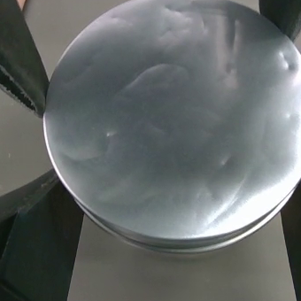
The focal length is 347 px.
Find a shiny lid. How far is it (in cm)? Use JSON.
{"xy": [180, 116], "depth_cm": 10.0}
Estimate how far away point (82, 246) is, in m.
0.19
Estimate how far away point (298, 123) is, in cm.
9.8
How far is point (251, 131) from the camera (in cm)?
9.7
